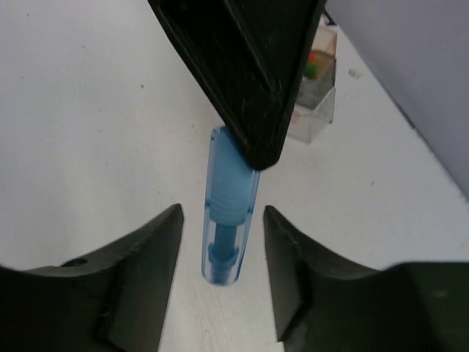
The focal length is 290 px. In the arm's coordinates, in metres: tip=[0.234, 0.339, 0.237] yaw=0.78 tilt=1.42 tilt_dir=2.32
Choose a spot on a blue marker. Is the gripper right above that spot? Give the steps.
Blue marker: at (231, 180)
Where the gripper would land: (222, 212)
Error right in the picture ≈ -0.001 m
Error up in the picture ≈ 0.006 m
Picture right, in the arm's axes = (cos(yaw), sin(yaw)) = (cos(0.78), sin(0.78)) = (0.711, 0.703)
Picture up, in the arm's axes = (-sin(yaw), cos(yaw)) = (-0.703, 0.711)
Move = error right × picture right + error up × picture up = -0.001 × (0.711, 0.703) + 0.006 × (-0.703, 0.711) = (-0.005, 0.004) m
New position = tip + move = (0.234, 0.339) + (-0.005, 0.004) = (0.229, 0.343) m
Length of the move = √((-0.005)² + 0.004²) = 0.006 m
Lined up (within 0.02 m)? 0.006 < 0.02, so yes
